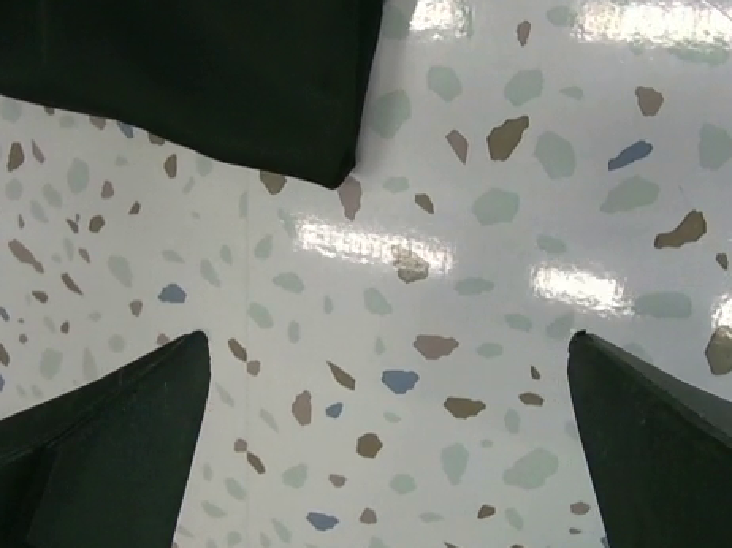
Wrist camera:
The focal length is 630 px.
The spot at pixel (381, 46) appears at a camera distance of twenty-five centimetres.
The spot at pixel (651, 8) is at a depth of twenty-one centimetres.
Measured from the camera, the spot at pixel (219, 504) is thirty-seven centimetres away.
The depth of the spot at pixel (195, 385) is fourteen centimetres.
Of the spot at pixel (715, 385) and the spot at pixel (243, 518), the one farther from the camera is the spot at pixel (243, 518).
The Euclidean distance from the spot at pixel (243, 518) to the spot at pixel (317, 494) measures six centimetres.
